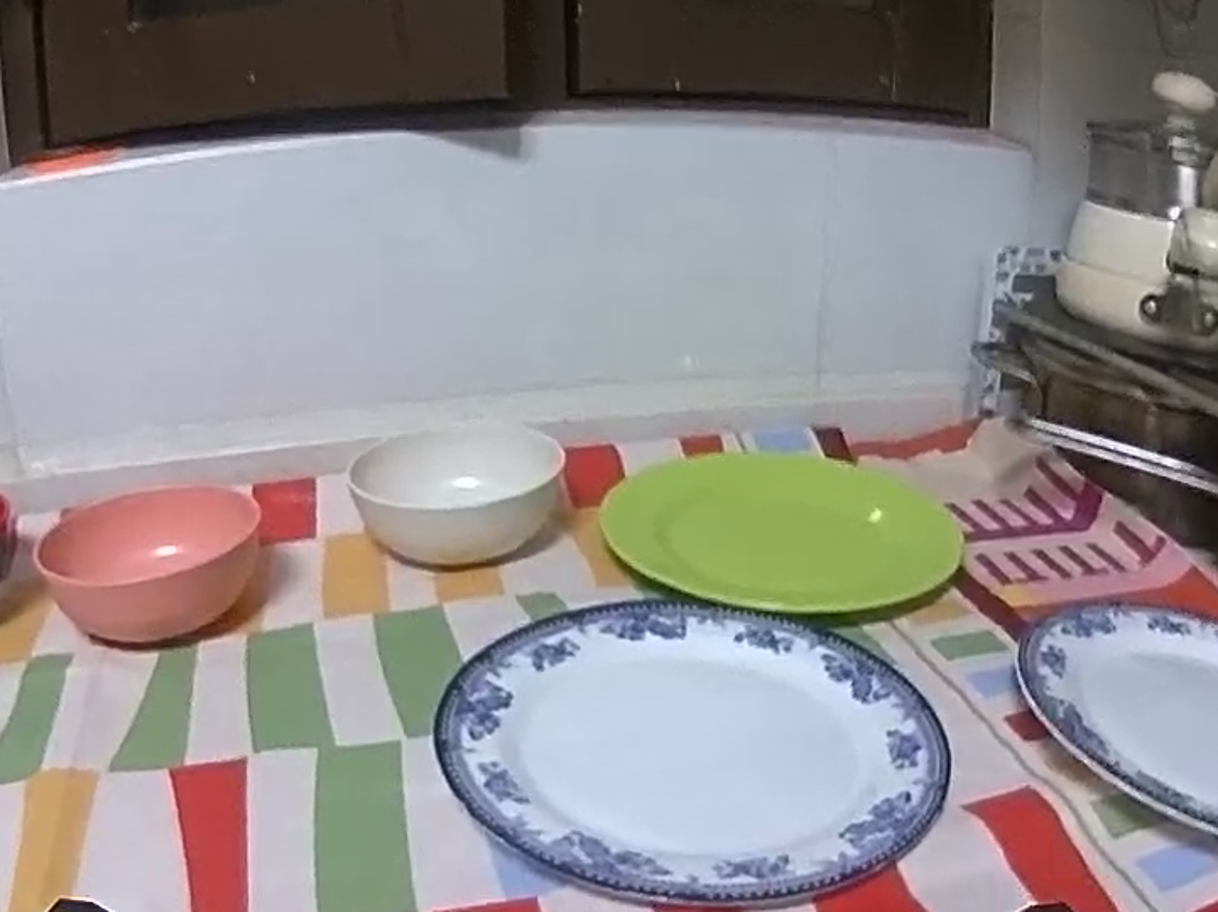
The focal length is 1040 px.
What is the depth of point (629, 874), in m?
0.329
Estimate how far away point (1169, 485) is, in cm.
55.0
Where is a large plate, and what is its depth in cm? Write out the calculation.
Position in the image: (652, 750)
Endpoints: (436, 718), (946, 791)
Size in pixels = sqrt((946 - 436)^2 + (791 - 718)^2) = 515 px
True size: about 19.7 cm
Distance = focal length * true size / size in pixels = 1040 * 19.7 / 515 = 39.8 cm
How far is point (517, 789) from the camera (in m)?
0.372
